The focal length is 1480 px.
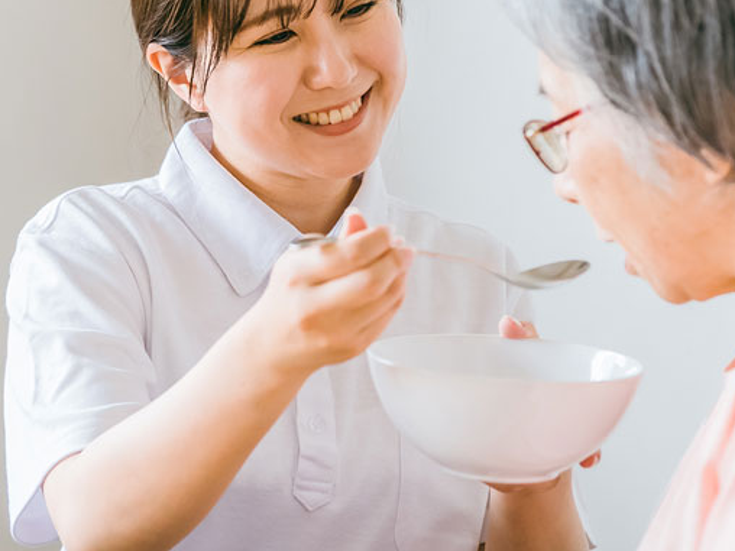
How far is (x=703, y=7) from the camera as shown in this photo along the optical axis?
811 mm

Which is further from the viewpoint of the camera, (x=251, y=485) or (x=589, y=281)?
(x=589, y=281)

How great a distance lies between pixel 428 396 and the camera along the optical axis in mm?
1093

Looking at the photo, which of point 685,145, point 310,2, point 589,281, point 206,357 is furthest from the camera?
point 589,281

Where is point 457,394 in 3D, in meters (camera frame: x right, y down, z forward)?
(0.07, 0.09, 1.08)

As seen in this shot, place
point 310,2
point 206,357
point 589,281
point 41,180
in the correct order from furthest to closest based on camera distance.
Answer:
point 41,180 → point 589,281 → point 310,2 → point 206,357

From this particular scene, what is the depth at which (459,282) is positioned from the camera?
1.67 metres

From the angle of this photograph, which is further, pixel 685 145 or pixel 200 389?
pixel 200 389

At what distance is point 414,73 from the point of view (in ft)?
8.43

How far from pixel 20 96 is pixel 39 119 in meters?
0.06

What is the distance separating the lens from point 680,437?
2.26 metres

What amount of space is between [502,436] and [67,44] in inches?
77.0

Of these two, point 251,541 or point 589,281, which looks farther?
point 589,281

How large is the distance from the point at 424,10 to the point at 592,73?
5.50 feet

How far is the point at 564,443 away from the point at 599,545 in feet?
4.56

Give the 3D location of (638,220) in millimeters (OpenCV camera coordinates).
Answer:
(175, -35, 943)

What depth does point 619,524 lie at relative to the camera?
2355 mm

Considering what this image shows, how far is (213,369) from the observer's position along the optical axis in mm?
1203

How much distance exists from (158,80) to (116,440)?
48 centimetres

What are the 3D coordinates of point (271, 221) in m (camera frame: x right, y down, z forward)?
(-0.10, -0.06, 1.58)

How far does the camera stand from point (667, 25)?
2.70ft

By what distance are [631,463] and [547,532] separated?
2.67 ft

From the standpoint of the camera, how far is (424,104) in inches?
100
